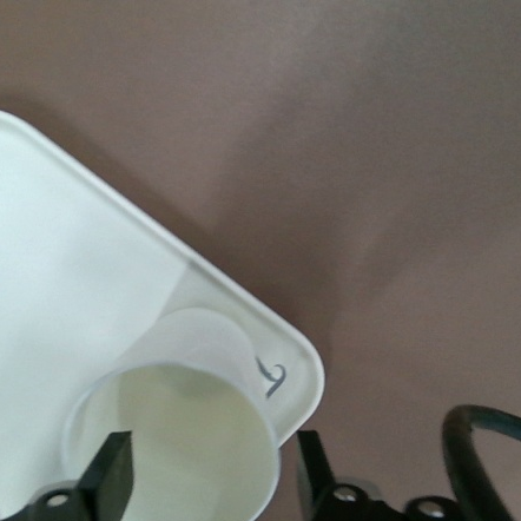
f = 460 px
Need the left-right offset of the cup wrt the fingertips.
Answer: Left by 1.9 cm
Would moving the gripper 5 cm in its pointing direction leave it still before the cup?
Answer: Yes
